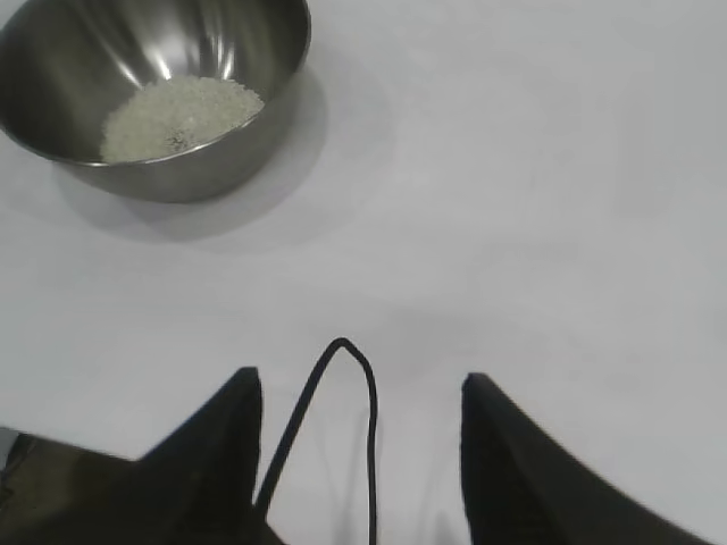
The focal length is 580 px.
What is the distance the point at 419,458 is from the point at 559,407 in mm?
79

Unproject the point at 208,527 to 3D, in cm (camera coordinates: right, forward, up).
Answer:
(-2.3, 8.6, -3.9)

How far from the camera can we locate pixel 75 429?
1.027ft

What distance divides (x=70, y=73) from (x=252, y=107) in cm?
11.9

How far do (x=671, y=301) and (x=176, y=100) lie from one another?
0.351 m

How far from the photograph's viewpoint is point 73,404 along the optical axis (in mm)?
320

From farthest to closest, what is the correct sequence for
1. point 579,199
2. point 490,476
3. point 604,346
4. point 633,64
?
1. point 633,64
2. point 579,199
3. point 604,346
4. point 490,476

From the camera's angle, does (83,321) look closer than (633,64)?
Yes

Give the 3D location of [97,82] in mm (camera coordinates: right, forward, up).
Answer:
(-186, 404, 122)

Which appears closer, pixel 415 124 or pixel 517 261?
pixel 517 261

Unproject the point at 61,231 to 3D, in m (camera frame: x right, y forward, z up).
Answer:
(-0.198, 0.382, 0.019)

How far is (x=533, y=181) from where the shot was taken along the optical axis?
38.6 cm

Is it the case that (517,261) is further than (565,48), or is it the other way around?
(565,48)

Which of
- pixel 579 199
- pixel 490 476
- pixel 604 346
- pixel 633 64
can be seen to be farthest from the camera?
pixel 633 64

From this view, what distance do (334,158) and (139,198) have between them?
130 millimetres

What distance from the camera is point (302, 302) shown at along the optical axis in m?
0.347

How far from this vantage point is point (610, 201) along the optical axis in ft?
1.230

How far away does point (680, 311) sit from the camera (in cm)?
33.4

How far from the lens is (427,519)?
0.283 metres

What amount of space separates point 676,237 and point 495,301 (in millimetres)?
121

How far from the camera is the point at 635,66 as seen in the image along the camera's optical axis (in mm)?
438

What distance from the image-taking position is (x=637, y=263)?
1.151ft

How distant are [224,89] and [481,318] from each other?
0.817ft
